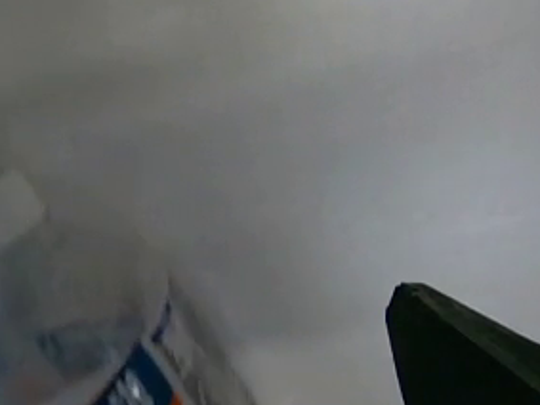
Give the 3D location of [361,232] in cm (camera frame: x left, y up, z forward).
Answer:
(-3.1, -1.0, 26.7)

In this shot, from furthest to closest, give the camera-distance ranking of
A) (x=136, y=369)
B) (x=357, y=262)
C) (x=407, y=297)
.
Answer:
(x=357, y=262), (x=136, y=369), (x=407, y=297)

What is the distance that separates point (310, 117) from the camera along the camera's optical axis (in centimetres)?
25.2

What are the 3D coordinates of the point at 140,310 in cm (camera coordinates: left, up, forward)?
(4.1, -3.3, 23.2)

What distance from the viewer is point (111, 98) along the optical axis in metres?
0.244

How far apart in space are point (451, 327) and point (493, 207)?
0.513 ft

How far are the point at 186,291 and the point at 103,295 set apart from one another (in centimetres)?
2.9

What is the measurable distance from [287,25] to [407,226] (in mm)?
81

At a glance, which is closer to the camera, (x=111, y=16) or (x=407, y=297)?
(x=407, y=297)

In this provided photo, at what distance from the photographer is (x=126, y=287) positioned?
257mm

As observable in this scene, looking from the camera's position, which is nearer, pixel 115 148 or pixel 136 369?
pixel 136 369

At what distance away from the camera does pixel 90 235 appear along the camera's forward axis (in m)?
0.259

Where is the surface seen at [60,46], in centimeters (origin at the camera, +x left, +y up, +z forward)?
(6.8, 5.1, 23.7)

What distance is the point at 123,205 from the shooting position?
257 mm

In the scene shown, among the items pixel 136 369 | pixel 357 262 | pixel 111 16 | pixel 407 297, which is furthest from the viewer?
pixel 357 262

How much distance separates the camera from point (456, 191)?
0.265 m

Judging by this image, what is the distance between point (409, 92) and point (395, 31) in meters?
0.021

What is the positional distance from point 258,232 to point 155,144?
4.7 cm

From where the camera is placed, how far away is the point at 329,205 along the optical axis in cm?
26.3

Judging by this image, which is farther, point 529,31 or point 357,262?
point 357,262

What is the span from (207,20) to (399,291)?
0.126m

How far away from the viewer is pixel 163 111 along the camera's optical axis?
0.247m

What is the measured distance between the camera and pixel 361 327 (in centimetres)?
28.0
